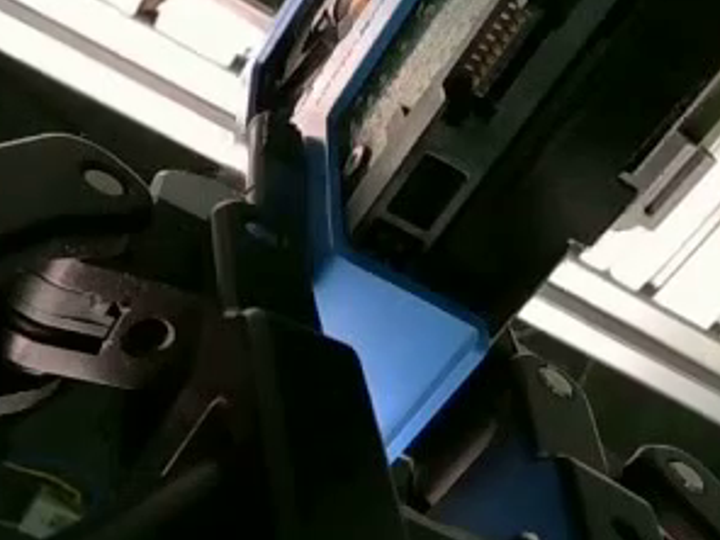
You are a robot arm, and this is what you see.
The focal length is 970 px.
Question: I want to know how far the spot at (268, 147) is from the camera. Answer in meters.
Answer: 0.152

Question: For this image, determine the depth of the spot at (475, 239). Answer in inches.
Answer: 4.9

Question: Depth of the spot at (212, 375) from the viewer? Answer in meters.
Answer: 0.095

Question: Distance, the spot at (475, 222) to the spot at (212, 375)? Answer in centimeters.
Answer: 4.4

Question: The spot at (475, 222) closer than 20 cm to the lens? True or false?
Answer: true

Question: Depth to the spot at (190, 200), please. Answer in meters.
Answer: 0.124

